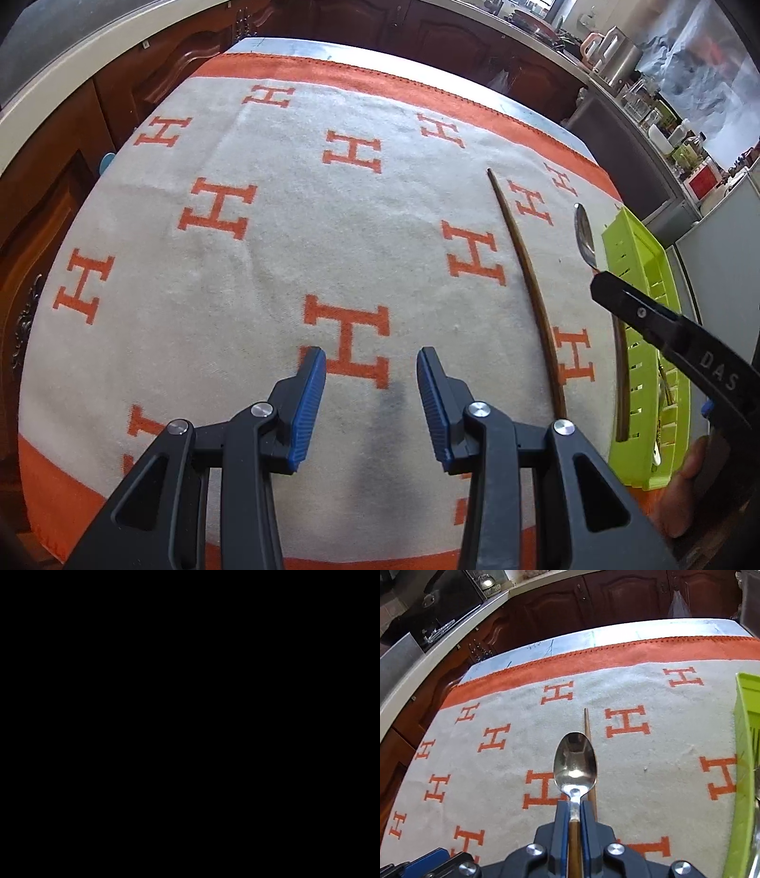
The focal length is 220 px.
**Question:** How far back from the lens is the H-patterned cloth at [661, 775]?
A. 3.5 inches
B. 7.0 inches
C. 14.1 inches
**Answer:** B

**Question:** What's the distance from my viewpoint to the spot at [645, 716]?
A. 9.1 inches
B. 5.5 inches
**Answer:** A

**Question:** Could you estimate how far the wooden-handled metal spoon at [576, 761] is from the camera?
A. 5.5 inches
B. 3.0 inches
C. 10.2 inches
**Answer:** A

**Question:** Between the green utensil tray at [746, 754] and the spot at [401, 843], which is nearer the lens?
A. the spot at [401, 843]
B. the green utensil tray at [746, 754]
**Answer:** B

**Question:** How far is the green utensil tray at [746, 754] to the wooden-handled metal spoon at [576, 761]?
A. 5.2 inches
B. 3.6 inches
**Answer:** A

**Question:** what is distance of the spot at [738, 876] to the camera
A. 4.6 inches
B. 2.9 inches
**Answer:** B

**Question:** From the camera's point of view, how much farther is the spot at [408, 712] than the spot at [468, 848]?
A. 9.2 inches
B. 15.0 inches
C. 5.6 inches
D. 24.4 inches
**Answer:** A

